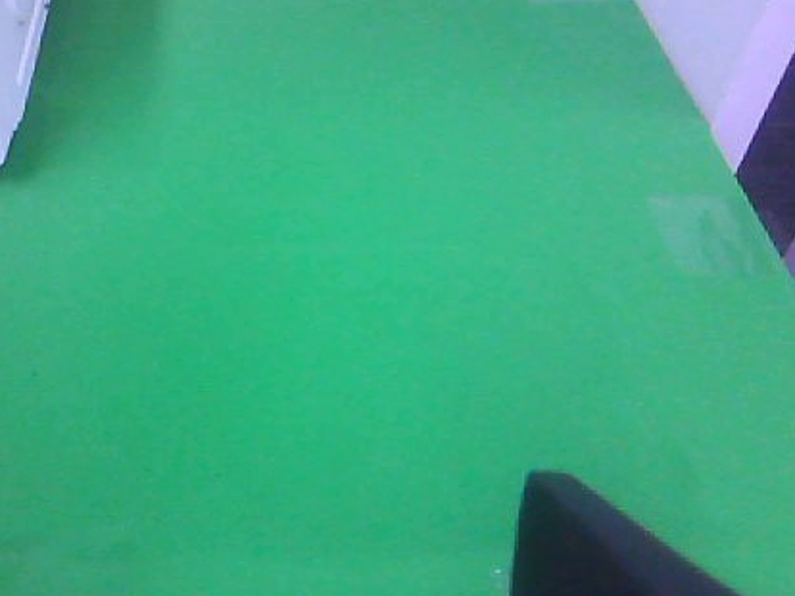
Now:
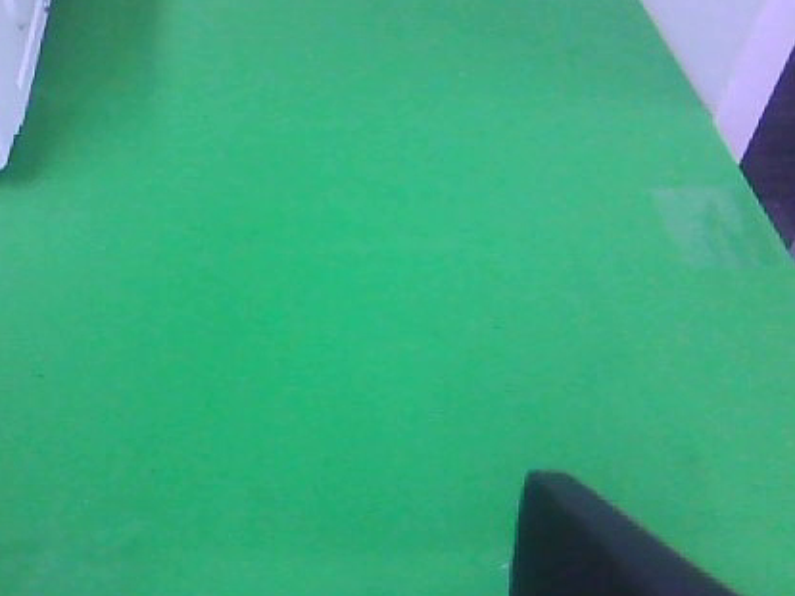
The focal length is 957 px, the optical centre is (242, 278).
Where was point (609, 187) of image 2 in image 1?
[608, 193]
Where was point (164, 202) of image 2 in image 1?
[163, 202]
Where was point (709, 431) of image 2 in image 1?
[705, 439]
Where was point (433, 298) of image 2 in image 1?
[431, 302]
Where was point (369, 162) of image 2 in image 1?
[369, 165]
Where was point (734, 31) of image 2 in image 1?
[733, 40]
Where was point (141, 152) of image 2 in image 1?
[140, 152]
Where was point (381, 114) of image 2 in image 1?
[380, 117]
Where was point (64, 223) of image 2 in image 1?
[62, 222]
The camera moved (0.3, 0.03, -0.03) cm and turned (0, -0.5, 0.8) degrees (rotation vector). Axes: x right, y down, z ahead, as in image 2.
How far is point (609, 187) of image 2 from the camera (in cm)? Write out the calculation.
Match in image 1: (608, 193)
Lens distortion: small
Corrected for the turn = (608, 193) rotated by (0, 0.5, -0.8) degrees = (616, 188)
Parallax in x = 616 - 609 = 7 px, too small to triangulate
Estimated depth ≈ 51.2 cm
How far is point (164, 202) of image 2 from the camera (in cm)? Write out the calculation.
Match in image 1: (163, 202)
Lens distortion: small
Corrected for the turn = (163, 202) rotated by (0, 0.5, -0.8) degrees = (170, 203)
Parallax in x = 170 - 164 = 6 px, too small to triangulate
Estimated depth ≈ 51.4 cm
